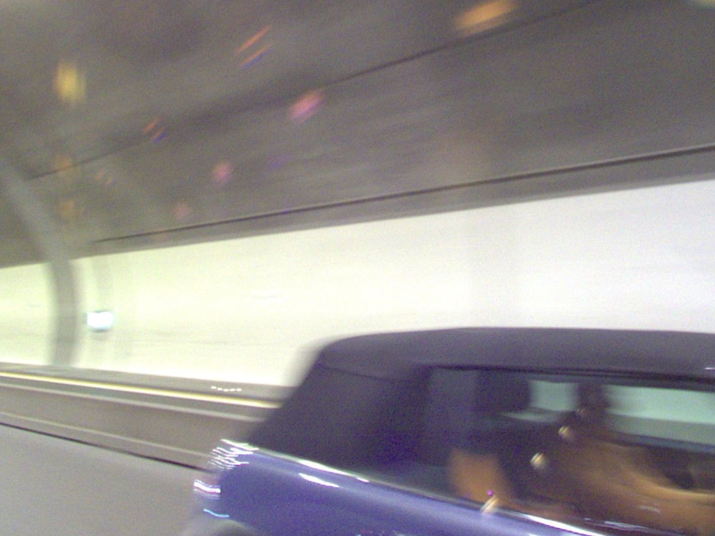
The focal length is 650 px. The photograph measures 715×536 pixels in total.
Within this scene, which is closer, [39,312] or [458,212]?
[458,212]

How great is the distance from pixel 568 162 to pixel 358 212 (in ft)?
11.9

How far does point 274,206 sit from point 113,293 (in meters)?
6.42

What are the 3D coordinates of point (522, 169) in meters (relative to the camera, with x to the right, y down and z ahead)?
(2.35, -1.37, 9.67)

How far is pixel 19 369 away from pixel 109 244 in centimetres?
492

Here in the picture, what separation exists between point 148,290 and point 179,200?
287 cm

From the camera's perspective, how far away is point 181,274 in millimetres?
14643

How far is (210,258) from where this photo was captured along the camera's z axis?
45.8 ft

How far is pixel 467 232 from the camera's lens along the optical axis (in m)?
10.4

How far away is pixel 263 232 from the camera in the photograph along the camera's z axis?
12.8 meters

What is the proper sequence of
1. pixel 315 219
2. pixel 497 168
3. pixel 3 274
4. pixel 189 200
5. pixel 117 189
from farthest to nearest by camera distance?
pixel 3 274 > pixel 117 189 > pixel 189 200 > pixel 315 219 > pixel 497 168

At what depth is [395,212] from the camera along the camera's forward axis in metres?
11.0

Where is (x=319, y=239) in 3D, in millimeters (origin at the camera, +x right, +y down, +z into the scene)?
(-718, -507, 12101)

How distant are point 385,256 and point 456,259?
1.36m

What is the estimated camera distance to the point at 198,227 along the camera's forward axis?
45.7 ft

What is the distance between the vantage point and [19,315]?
63.8 feet

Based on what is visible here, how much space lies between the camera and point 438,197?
10.5m

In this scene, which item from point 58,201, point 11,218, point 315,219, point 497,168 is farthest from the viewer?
point 11,218

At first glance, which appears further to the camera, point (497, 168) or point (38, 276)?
point (38, 276)

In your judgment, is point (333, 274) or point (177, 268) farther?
point (177, 268)

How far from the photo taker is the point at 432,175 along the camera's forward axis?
34.1 ft

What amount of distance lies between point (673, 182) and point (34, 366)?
56.3 feet

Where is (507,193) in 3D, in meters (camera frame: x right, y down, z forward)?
(2.19, -1.05, 9.83)
